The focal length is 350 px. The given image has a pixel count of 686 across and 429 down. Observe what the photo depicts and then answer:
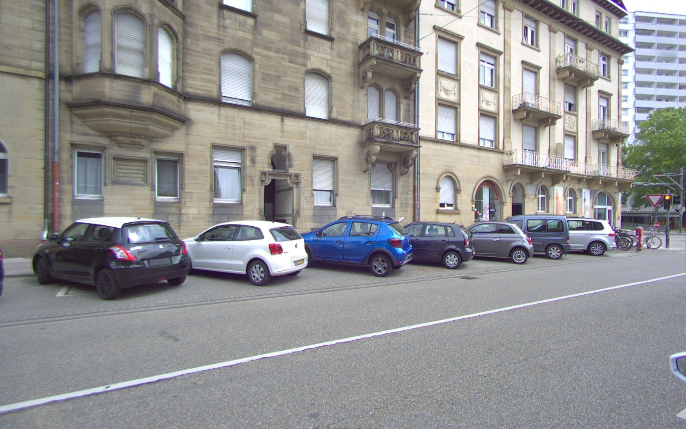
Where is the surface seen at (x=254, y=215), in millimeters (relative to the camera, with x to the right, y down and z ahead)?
(-3674, -78, 14147)

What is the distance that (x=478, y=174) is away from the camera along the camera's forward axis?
21.1m

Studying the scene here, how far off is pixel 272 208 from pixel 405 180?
688 centimetres

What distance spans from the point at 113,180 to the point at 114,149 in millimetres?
999

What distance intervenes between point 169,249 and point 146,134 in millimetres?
6370

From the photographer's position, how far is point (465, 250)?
11.4 meters

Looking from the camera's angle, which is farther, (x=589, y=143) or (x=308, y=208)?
(x=589, y=143)

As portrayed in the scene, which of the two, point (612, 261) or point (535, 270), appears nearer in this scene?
point (535, 270)

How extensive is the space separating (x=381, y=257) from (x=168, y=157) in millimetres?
8795

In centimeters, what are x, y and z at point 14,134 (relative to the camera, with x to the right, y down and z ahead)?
(-982, -237, 1044)

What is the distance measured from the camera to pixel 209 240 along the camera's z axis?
8935mm

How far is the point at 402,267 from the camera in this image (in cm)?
1110

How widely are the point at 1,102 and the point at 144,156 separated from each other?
3.83 meters

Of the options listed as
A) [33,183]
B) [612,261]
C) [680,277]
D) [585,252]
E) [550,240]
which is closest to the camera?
[680,277]

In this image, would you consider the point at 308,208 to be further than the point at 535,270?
Yes

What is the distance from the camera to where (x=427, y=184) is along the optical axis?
18.9 meters

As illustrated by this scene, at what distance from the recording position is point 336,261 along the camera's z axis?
11706mm

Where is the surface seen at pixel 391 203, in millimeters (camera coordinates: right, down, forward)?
(2338, -638, 17887)

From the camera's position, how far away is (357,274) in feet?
32.1

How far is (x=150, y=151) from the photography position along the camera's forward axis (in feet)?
40.5

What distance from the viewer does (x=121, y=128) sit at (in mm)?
11400

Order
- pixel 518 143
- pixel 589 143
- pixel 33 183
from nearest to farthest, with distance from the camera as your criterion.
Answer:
pixel 33 183
pixel 518 143
pixel 589 143

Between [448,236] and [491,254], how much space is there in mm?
4159
